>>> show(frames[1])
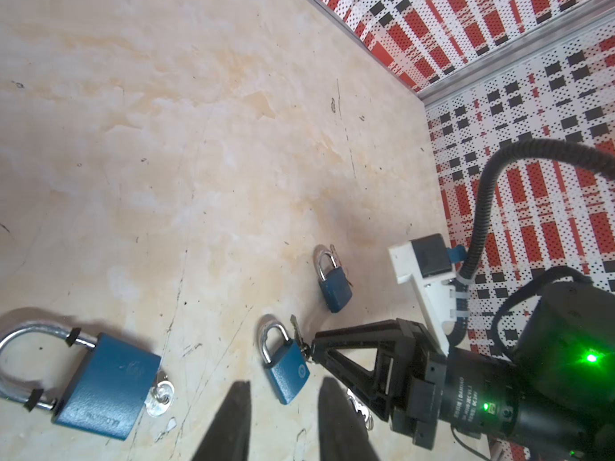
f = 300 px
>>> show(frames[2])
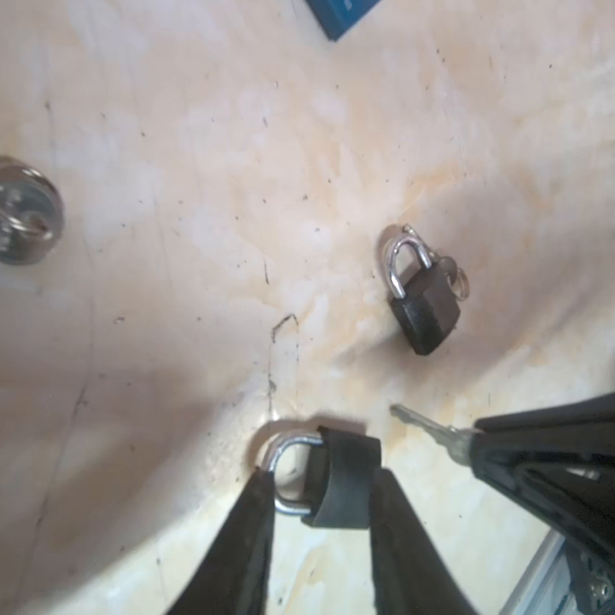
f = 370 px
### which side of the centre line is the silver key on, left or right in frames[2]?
Right.

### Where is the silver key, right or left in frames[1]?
Left.

